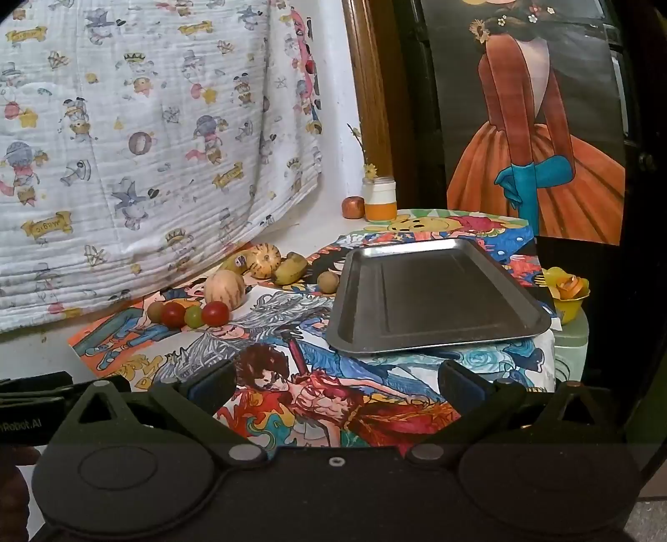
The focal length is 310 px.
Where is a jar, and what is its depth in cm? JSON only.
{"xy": [378, 192], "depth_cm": 69.8}
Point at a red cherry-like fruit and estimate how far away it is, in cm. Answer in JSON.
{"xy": [216, 313], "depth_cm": 32.0}
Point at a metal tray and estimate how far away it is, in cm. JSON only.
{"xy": [427, 294], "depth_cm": 34.3}
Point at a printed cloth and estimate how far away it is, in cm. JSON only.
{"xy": [161, 130], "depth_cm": 35.2}
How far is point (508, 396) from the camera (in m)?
0.068
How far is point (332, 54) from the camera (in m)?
0.691
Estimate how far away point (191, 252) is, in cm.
44.0
